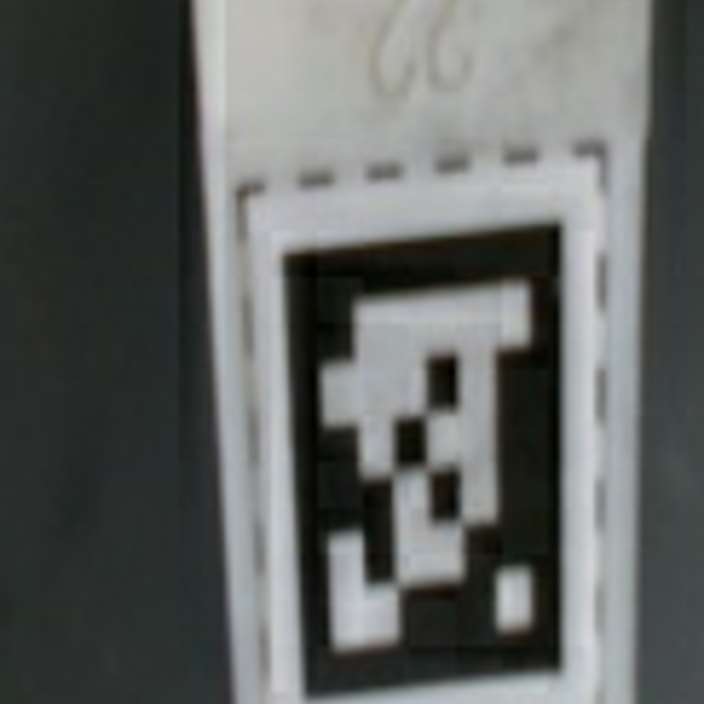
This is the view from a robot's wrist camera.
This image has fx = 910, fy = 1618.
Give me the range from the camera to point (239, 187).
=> 6.9 cm.
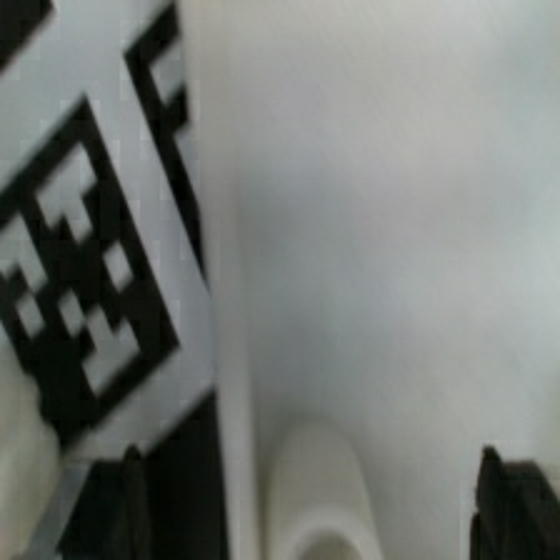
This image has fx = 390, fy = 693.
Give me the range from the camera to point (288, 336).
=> 13.1 cm.
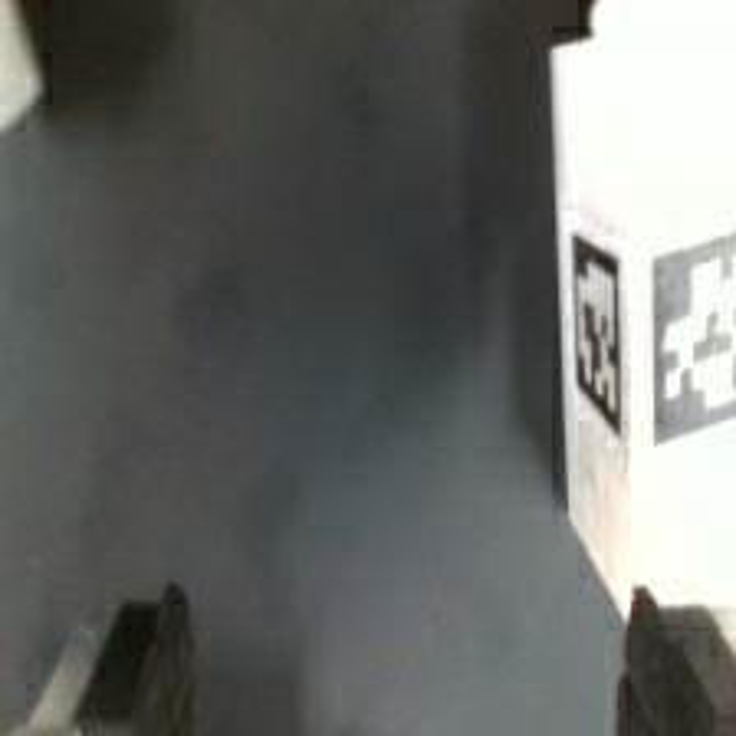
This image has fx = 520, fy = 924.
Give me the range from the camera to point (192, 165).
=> 11.3 cm.
